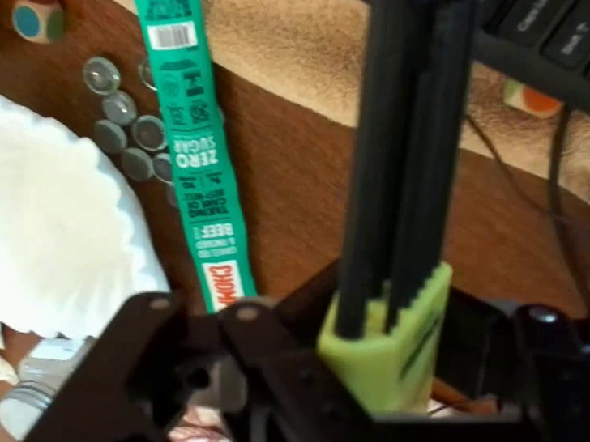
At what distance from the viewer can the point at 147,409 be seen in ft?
0.339

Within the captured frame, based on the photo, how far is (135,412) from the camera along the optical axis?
0.094m

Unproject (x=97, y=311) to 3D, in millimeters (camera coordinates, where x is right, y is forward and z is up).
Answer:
(-117, 345, -54)

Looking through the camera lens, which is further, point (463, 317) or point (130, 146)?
point (130, 146)

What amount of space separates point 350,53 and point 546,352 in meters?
0.194

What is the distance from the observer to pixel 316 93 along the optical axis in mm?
284

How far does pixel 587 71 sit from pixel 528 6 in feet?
0.119

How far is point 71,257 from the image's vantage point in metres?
0.376

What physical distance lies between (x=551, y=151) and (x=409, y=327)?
19.1 centimetres

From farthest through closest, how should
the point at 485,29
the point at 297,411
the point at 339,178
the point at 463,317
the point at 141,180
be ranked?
the point at 141,180
the point at 339,178
the point at 485,29
the point at 463,317
the point at 297,411

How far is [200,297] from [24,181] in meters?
0.134

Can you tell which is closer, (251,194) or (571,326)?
(571,326)

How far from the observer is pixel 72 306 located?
1.169 feet

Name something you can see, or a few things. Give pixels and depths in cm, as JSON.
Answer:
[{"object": "gripped yellow-green block", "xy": [384, 359], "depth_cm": 11.4}, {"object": "keyboard", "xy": [572, 16], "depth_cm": 22.7}]

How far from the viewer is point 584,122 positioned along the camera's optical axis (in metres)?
0.267

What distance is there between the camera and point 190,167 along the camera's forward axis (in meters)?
0.314

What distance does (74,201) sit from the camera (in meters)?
0.364

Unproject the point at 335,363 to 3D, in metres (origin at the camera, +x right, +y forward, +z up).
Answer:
(0.007, 0.112, -0.027)
